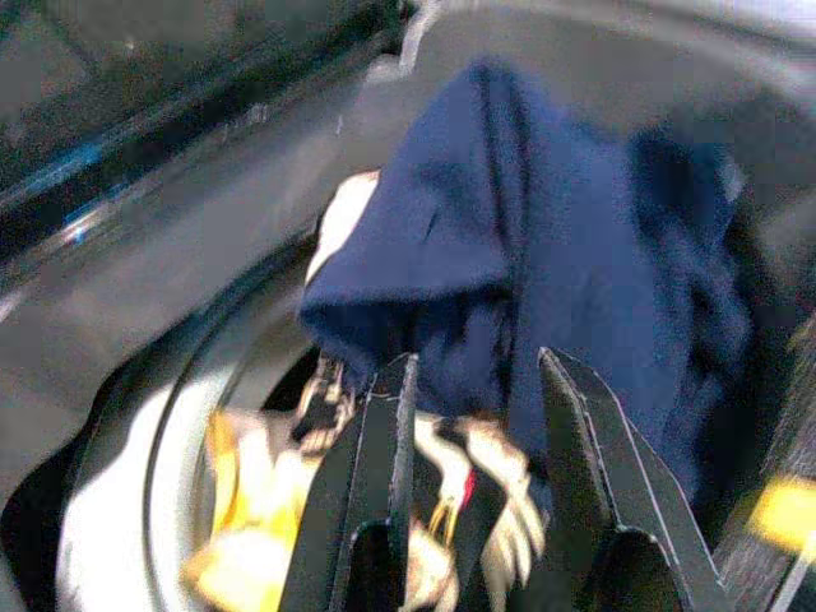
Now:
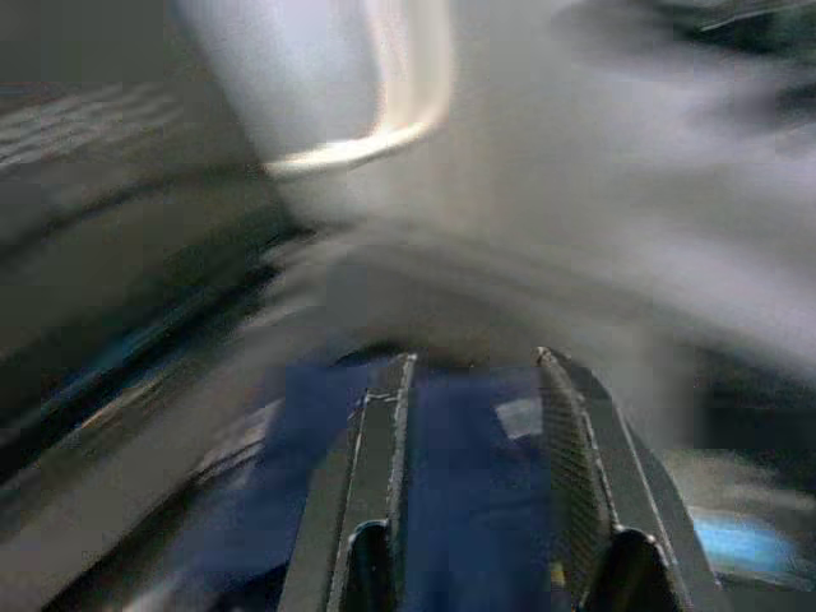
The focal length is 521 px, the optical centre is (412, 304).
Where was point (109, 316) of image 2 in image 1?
[116, 69]
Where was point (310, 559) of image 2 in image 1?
on the gripper
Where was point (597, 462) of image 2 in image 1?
on the gripper
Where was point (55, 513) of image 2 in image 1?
[69, 299]
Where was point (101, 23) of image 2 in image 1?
out of view
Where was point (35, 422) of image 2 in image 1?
[34, 192]
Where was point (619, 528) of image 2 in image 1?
on the gripper
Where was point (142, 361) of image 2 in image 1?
[156, 136]
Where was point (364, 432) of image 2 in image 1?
on the gripper
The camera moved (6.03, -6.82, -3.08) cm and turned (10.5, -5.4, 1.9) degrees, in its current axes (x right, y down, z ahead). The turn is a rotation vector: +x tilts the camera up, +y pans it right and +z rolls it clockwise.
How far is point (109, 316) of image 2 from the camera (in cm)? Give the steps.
In image 1: (116, 69)
Lens distortion: small
Without the rotation = (116, 69) rotated by (-10.5, 5.4, -1.9) degrees = (187, 192)
Shift in y = 192 - 316 = -124 px
Pixels from centre = 192 - 304 = -112 px
Depth = (focal length · move down - pixels from centre · move ahead) / shift = (521 · (-6.82) - (-112) · (-3.08)) / (-124) = (-3553.22 - 344.96) / (-124) = -3898.18 / (-124) = 31.4 cm
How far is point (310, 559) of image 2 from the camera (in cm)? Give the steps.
In image 1: it moves with the camera, so can't triangulate
Depth ≈ 6.5 cm
